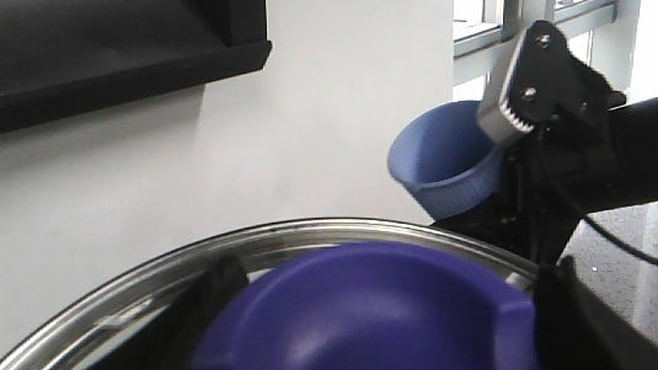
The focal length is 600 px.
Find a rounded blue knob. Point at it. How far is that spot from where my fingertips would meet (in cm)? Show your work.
Where the fingertips would meet: pixel (392, 303), depth ≈ 11.6 cm
Rounded blue knob: pixel (370, 342), depth ≈ 10.4 cm
Forward = object depth − fingertip depth = 10.4 − 11.6 = -1.2 cm
Right of the fingertips ≈ -0.4 cm
Down from the fingertips ≈ 0.3 cm
Straight-line distance = √(forward² + right² + down²) = √((-1.2)² + (-0.4)² + 0.3²) = 1.3 cm
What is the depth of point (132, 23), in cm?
37.5
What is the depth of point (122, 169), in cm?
43.2
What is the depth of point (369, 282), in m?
0.110
